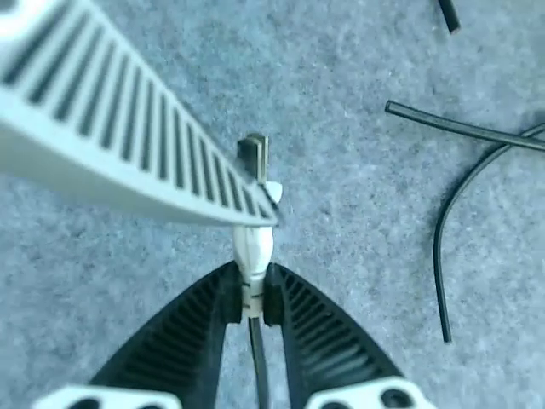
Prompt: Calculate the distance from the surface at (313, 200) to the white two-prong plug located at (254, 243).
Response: 6.4 cm

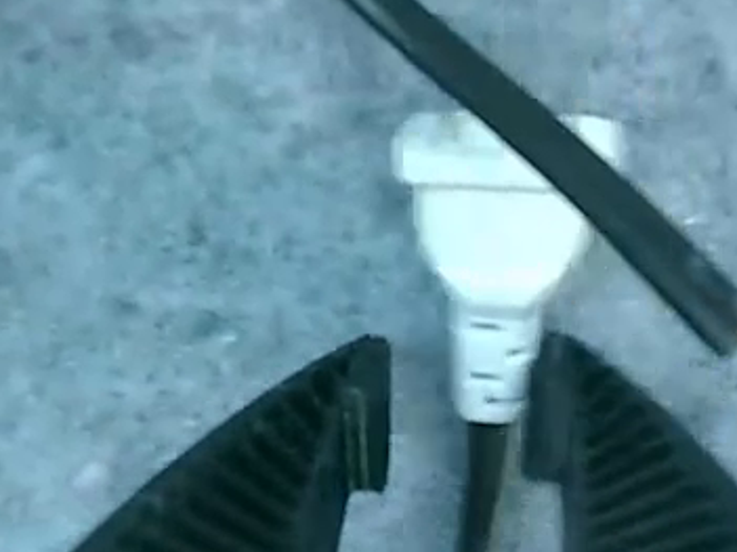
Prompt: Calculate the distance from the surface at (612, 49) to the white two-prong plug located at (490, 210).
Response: 2.5 cm

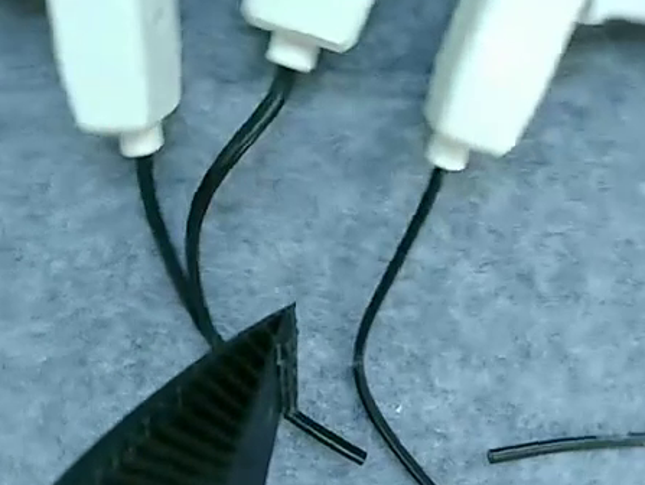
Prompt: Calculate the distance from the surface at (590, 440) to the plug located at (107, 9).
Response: 18.9 cm

